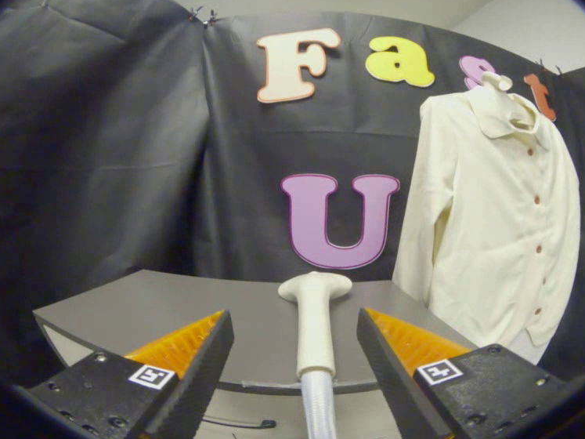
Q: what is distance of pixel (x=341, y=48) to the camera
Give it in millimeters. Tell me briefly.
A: The distance from the camera to pixel (x=341, y=48) is 642 mm.
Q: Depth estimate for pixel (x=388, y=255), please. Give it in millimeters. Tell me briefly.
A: The depth of pixel (x=388, y=255) is 656 mm.
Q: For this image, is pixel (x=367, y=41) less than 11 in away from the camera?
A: No
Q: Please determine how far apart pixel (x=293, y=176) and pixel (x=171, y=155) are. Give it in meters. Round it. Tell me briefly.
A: The straight-line distance between pixel (x=293, y=176) and pixel (x=171, y=155) is 0.33 m.
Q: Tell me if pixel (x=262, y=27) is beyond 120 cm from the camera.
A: No
